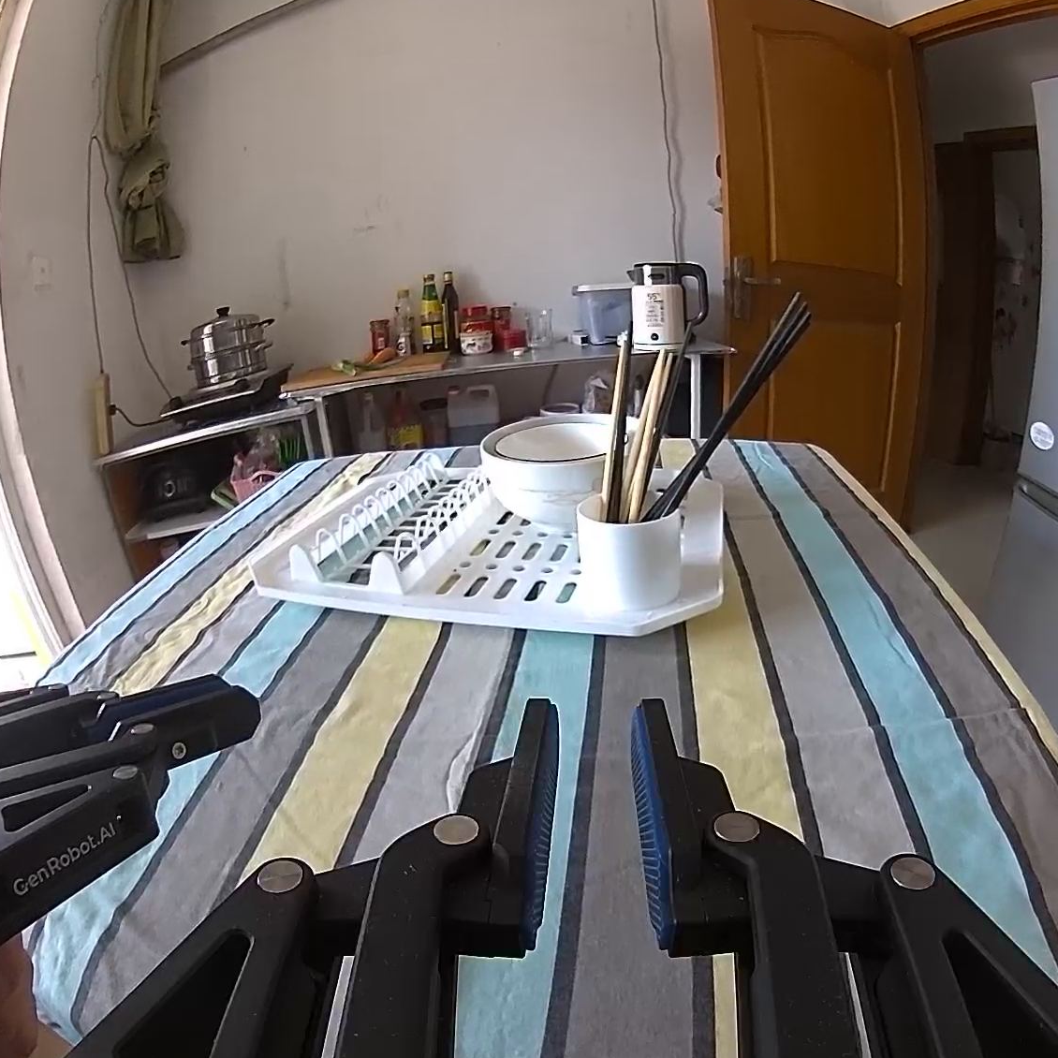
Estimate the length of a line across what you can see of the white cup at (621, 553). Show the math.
Physical size ~ 6.5 cm
Endpoints: (579, 553), (680, 553)
Size in pixels = 680 - 579 = 101 px
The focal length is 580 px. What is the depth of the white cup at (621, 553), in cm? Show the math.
Distance = focal length * physical size / size in pixels = 580 * 6.5 / 101 = 37.3 cm
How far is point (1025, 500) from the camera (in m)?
0.822
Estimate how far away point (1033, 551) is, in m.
0.818
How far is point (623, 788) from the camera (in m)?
0.258
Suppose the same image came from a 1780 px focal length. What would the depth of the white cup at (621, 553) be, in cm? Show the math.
Distance = focal length * physical size / size in pixels = 1780 * 6.5 / 101 = 114.6 cm
